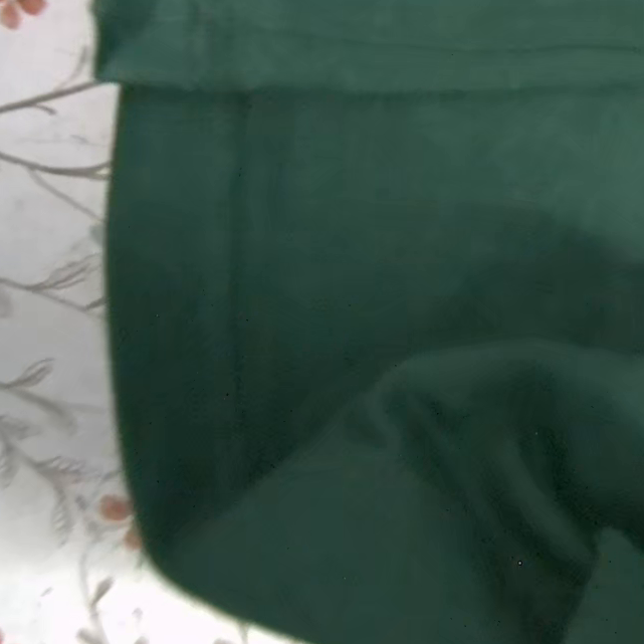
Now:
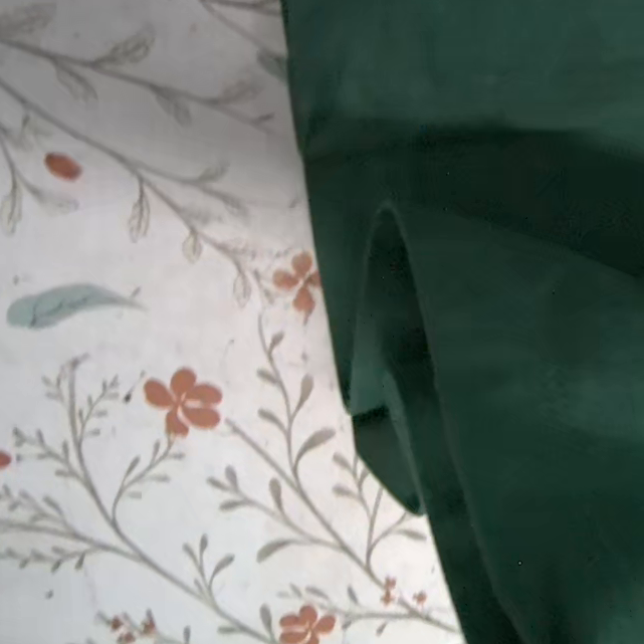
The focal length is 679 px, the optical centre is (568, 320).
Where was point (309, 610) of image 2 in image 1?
out of view
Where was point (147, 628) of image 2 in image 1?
out of view
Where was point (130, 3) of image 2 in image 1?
out of view
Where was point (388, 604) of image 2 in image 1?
out of view
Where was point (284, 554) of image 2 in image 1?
out of view
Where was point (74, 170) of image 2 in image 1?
out of view
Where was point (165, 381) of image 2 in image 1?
out of view
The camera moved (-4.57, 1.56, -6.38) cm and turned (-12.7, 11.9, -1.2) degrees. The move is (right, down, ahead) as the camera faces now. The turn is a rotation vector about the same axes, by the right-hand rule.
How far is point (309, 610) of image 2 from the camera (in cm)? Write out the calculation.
Same point in image 1: out of view, so can't triangulate
Depth by eye ≈ 21.3 cm
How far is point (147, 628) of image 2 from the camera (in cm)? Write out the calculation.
Same point in image 1: out of view, so can't triangulate
Depth by eye ≈ 20.3 cm
